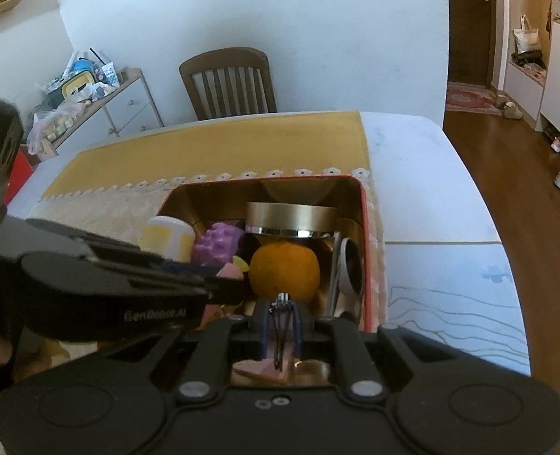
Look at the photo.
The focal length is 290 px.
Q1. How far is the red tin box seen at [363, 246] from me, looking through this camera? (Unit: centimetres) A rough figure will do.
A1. About 19 cm from the camera.

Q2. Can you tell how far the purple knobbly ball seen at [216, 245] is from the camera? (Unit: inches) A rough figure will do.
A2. Depth: 9 in.

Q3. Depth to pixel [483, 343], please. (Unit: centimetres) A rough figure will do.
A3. 18 cm.

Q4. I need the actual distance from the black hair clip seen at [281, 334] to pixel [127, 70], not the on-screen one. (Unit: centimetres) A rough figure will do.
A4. Just about 138 cm.

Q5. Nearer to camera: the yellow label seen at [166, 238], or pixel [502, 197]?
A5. The yellow label seen at [166, 238] is closest.

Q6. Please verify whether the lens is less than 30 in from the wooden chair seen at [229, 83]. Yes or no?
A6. no

